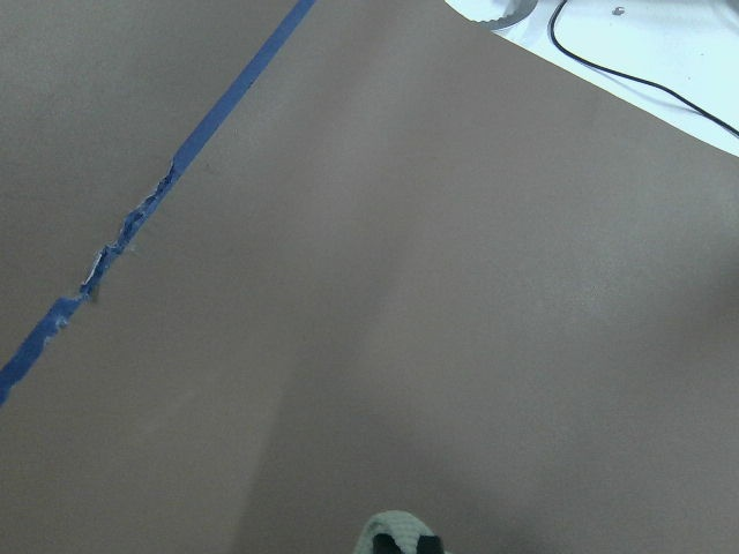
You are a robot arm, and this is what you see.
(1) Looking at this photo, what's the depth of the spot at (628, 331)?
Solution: 30 cm
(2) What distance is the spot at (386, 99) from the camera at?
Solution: 33 cm
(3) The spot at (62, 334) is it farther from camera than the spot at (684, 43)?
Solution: no
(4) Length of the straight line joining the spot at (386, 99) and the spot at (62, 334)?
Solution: 22 cm
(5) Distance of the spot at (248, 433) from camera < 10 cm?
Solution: no
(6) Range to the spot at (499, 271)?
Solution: 30 cm
